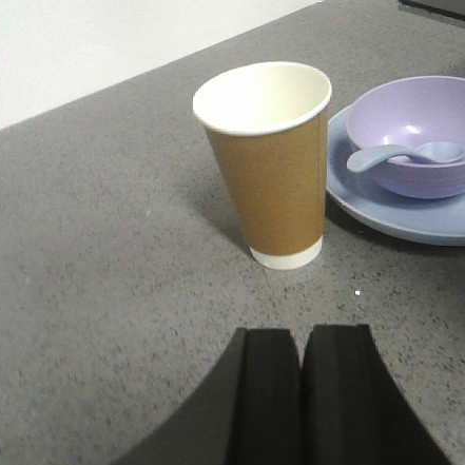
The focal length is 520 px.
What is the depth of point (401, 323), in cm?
34.7
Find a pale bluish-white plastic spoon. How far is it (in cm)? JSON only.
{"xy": [441, 152], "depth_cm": 47.1}
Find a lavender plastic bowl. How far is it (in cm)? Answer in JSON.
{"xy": [412, 111], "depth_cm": 47.6}
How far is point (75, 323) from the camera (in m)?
0.378
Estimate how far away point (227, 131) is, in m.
0.307
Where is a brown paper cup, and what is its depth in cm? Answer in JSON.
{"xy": [263, 111], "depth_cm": 37.2}
